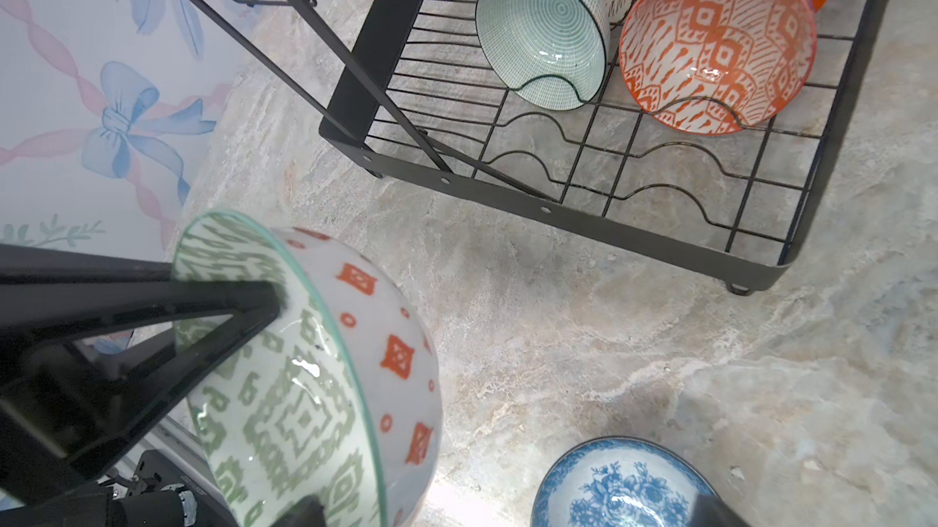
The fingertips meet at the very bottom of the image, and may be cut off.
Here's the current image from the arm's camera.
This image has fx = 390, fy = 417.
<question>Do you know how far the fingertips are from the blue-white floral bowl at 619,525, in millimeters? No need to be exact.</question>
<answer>Approximately 214mm</answer>
